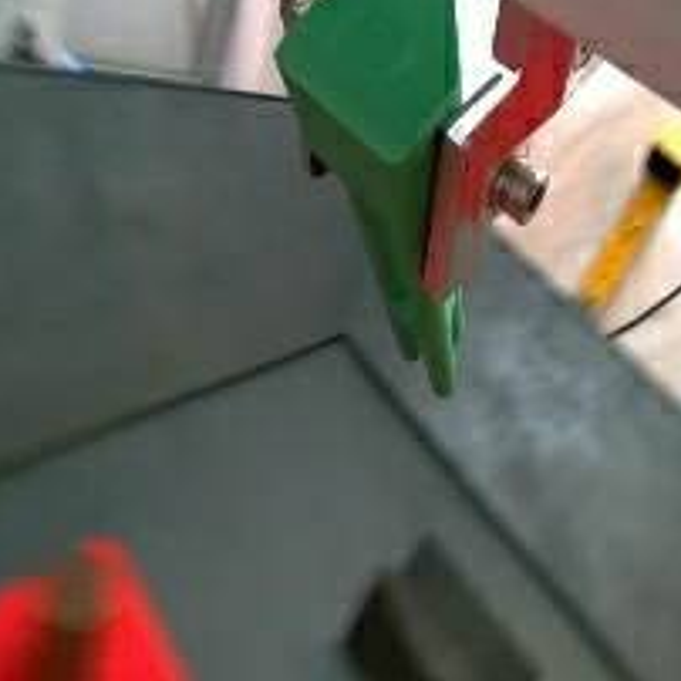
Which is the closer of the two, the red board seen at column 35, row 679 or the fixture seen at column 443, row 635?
red board
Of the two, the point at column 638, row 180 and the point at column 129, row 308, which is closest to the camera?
point at column 129, row 308
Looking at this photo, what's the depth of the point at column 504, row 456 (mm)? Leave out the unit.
566
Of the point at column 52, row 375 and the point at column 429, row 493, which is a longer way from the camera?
point at column 429, row 493
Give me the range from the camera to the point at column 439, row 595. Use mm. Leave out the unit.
441
